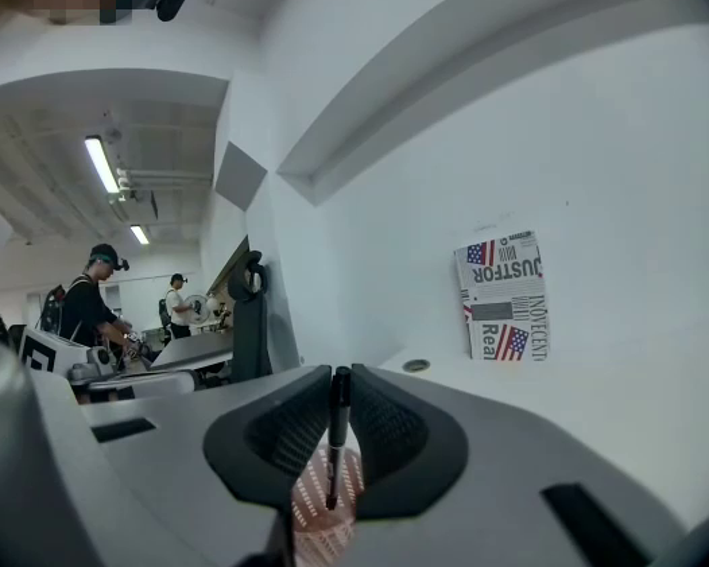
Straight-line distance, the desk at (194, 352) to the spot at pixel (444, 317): 1391 mm.
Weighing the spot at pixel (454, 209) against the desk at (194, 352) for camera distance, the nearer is the spot at pixel (454, 209).
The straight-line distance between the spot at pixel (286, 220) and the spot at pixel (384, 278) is 435 mm.
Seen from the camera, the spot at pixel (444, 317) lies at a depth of 499 mm.
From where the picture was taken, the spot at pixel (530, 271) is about 320 mm away.
